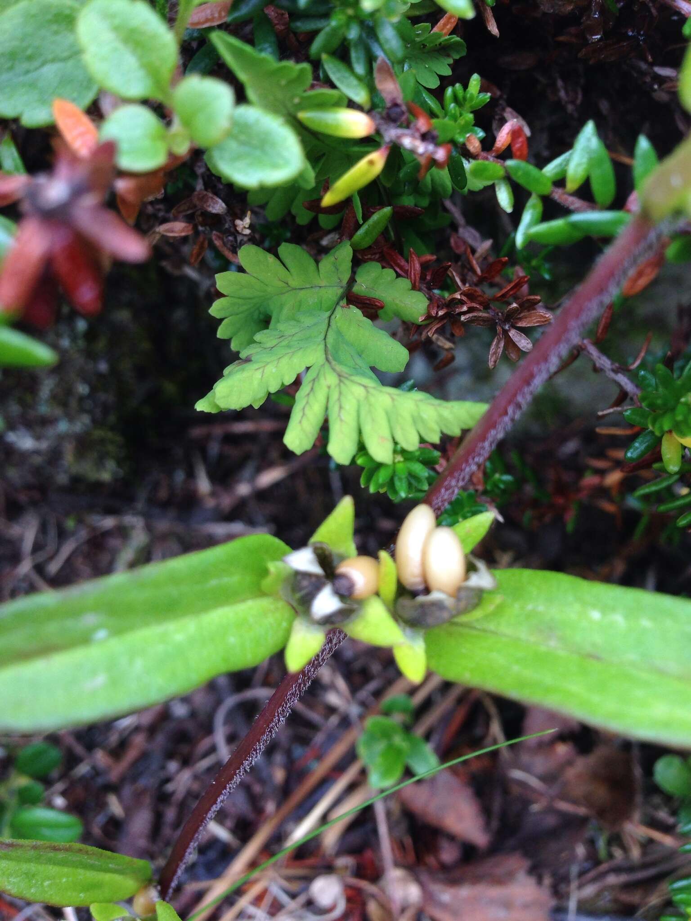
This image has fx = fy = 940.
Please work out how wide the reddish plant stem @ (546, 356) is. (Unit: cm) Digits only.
0.2
